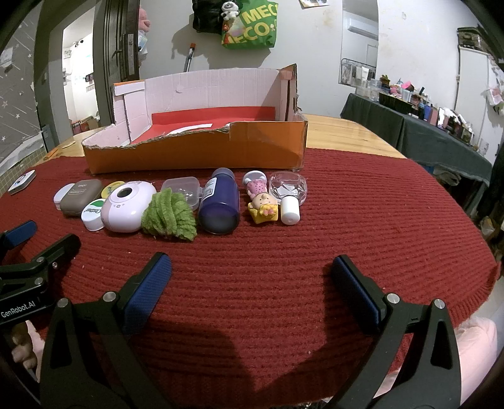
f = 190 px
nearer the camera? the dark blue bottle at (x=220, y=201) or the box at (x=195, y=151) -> The dark blue bottle.
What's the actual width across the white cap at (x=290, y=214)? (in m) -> Around 0.014 metres.
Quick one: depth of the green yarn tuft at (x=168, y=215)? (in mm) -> Around 114 millimetres.
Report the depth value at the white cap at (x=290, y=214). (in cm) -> Around 13.2 centimetres.
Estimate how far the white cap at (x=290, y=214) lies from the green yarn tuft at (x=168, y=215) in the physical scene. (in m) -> Around 0.081 metres.
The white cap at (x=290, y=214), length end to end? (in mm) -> Around 22 millimetres.
